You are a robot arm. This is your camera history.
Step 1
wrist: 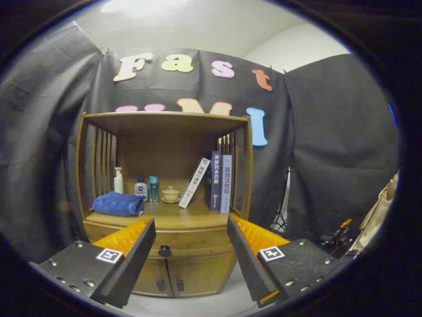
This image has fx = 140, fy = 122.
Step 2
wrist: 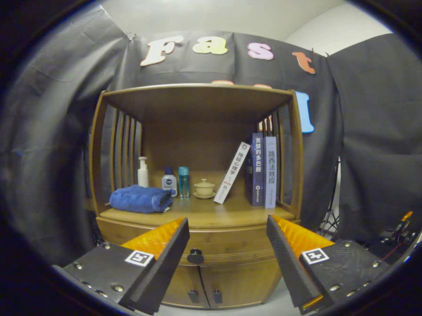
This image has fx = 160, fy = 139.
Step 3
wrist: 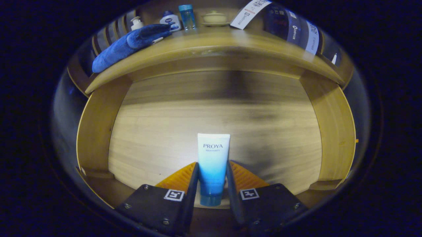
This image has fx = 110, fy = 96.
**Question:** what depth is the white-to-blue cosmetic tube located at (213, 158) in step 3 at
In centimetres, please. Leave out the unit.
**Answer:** 13

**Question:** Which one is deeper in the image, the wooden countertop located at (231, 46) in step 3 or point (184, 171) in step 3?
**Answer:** point (184, 171) in step 3

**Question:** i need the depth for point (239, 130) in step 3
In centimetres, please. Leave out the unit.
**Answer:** 17

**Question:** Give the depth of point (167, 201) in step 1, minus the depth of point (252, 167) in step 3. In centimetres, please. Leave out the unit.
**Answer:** 46

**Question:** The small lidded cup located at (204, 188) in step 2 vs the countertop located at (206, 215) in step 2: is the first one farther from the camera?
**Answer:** Yes

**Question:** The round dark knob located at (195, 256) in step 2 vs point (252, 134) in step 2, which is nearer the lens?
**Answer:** round dark knob located at (195, 256) in step 2

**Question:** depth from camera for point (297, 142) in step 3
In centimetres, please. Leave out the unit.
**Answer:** 15

